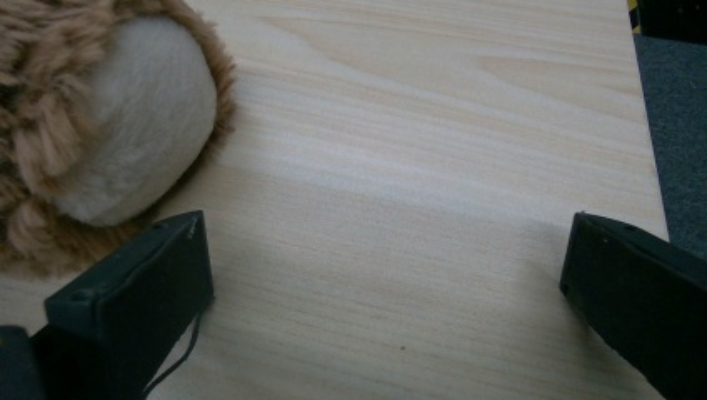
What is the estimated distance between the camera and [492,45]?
13.8 centimetres

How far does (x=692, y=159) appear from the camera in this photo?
86.7 cm

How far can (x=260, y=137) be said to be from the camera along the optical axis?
12.0cm

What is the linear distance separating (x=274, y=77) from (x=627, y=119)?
0.405 ft

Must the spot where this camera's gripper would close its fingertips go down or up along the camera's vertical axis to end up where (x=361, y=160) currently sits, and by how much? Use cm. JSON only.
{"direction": "up", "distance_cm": 1.9}

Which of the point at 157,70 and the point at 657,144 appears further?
the point at 657,144

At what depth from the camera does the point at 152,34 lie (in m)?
0.08

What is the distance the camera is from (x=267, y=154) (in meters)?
0.12

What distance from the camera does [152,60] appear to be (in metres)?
0.08

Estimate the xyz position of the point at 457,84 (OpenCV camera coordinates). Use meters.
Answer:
(0.038, -0.041, 0.130)

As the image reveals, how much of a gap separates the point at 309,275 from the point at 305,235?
1.2 centimetres

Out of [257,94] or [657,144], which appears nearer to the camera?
[257,94]

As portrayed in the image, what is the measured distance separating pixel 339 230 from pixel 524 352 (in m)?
0.06

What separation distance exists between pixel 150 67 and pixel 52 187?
3.1 cm

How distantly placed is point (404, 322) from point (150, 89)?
8.1 centimetres

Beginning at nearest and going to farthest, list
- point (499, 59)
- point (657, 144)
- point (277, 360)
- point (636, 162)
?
point (277, 360) → point (636, 162) → point (499, 59) → point (657, 144)

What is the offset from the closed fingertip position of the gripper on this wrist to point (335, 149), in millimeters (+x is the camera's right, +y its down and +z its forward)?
(-14, -23, 5)

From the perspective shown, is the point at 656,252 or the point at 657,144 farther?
the point at 657,144

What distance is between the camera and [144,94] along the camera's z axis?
7.8 cm

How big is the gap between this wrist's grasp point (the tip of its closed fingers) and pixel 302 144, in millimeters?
36

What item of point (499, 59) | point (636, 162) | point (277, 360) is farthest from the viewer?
point (499, 59)

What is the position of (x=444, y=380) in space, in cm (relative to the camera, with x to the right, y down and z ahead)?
(2.2, 4.4, 8.7)

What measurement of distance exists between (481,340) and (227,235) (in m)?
0.07

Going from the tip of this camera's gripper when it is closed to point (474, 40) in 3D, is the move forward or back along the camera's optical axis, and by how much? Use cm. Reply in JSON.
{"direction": "forward", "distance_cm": 2.7}

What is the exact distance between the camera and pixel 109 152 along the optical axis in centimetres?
7.5

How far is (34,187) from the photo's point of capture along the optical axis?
0.219 feet

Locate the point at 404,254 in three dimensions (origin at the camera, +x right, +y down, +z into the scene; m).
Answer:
(0.014, 0.015, 0.101)
